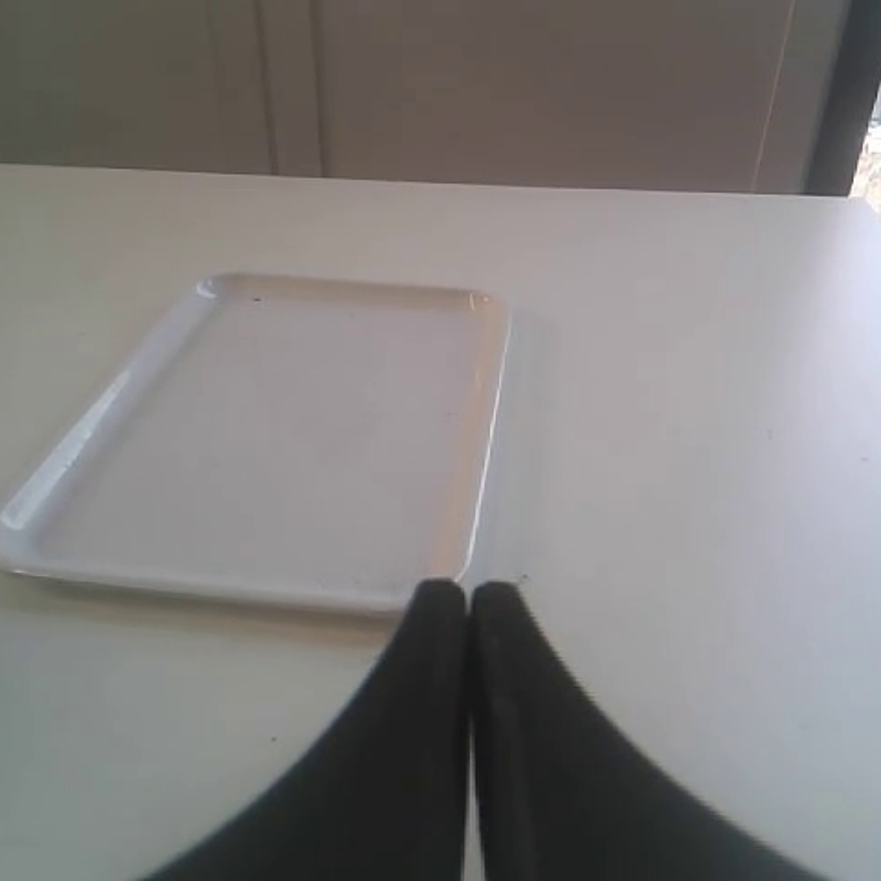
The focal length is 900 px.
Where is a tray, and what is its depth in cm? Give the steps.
Location: (283, 450)
Edges: (81, 417), (486, 459)
Size in the image = sqrt((486 - 81)**2 + (459 - 417)**2) = 407 px
Actual size ~ 19.3 cm
Depth = focal length * actual size / size in the image = 900 * 19.3 / 407 = 42.7 cm
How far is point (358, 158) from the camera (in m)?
0.81
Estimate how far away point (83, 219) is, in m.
0.63
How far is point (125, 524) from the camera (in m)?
0.38
